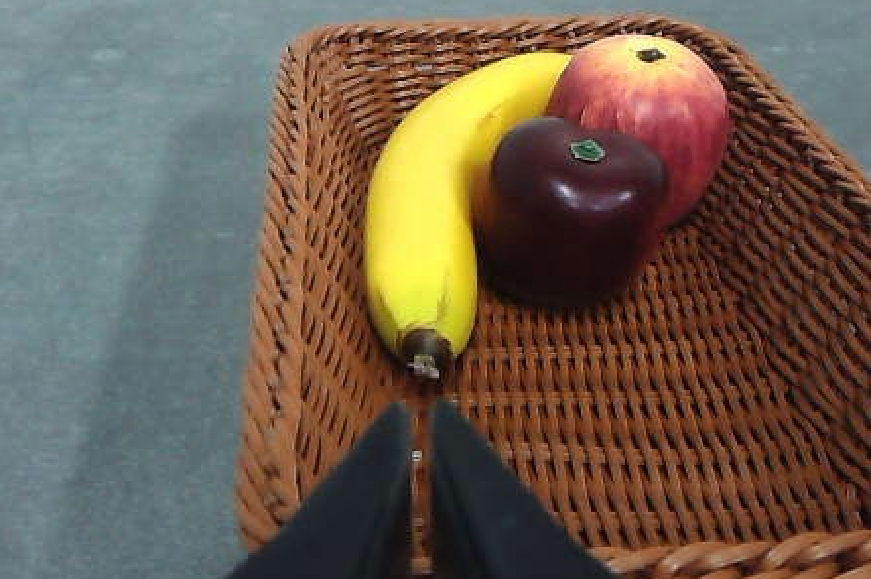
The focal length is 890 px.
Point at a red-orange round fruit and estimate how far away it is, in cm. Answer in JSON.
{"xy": [651, 105], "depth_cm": 31.3}
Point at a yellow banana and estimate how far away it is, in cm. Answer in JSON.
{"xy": [426, 213], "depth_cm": 28.9}
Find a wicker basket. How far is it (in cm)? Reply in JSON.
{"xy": [801, 390], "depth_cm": 27.5}
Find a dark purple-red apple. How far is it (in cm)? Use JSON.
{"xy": [572, 213], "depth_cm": 27.4}
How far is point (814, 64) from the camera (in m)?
0.522
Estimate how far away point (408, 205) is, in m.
0.293
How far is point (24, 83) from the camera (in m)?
0.481
